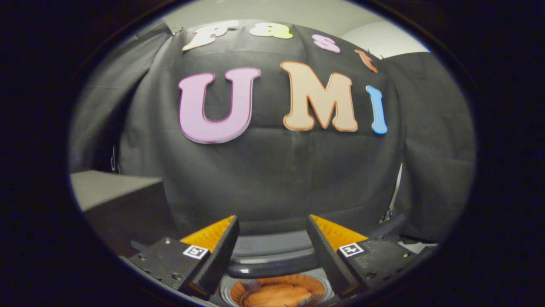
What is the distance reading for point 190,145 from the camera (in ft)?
1.298

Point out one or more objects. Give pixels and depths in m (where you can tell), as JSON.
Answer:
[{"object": "raised lid", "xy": [272, 247], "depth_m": 0.268}, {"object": "washing machine", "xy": [272, 266]}]

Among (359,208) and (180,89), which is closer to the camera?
(180,89)

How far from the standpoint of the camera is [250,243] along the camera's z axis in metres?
0.280

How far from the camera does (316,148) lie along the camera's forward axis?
0.461m

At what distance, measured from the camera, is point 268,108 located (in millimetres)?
413

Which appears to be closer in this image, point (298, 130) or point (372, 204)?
point (298, 130)

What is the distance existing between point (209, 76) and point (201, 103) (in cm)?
12.3

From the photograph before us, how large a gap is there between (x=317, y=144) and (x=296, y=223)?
0.348 metres

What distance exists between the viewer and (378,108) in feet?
1.736

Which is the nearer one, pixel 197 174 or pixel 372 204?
pixel 197 174

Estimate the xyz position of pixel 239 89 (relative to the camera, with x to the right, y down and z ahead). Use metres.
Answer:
(-0.118, -0.257, 0.388)

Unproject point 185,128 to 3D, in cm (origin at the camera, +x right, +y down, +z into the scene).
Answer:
(-30.2, -11.5, 38.5)

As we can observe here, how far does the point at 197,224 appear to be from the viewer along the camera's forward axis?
16.42 inches

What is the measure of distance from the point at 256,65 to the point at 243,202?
0.555m

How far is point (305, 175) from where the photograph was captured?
18.31 inches

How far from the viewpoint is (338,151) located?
1.574ft

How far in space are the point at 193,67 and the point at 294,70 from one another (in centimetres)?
39.5
